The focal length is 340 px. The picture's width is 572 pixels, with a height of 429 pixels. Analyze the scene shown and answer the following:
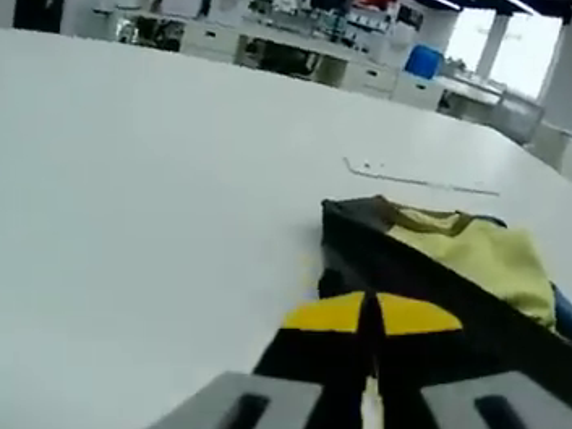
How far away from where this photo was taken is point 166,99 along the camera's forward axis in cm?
58.4

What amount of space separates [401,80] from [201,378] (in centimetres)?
248.2

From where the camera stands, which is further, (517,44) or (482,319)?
(517,44)

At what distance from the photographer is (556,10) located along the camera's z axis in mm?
3217

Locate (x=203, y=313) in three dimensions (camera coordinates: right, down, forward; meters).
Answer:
(-0.060, 0.070, 0.230)

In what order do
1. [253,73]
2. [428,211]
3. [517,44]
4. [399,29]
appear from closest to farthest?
[428,211] → [253,73] → [399,29] → [517,44]

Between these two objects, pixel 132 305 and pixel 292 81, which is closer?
pixel 132 305

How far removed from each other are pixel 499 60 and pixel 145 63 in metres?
5.850

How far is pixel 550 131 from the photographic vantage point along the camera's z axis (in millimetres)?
2788

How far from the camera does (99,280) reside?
0.226 m

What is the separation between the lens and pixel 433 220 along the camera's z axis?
38.7 cm

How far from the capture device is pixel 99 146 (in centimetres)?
39.1

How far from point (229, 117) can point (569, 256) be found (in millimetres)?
594

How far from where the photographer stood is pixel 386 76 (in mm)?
2233

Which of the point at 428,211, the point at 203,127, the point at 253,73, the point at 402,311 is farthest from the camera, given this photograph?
the point at 253,73

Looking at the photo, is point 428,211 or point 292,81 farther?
point 292,81

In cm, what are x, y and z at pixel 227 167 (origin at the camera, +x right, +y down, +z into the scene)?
(-7.4, -5.6, 42.1)

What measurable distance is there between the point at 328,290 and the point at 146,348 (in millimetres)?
132

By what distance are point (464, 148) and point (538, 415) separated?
32.75 inches

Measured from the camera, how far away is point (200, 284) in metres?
0.253

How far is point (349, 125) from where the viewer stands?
0.679 meters

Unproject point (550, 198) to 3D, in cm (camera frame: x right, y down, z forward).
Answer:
(54.4, -1.3, 56.0)

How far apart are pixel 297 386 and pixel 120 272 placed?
21.3 cm
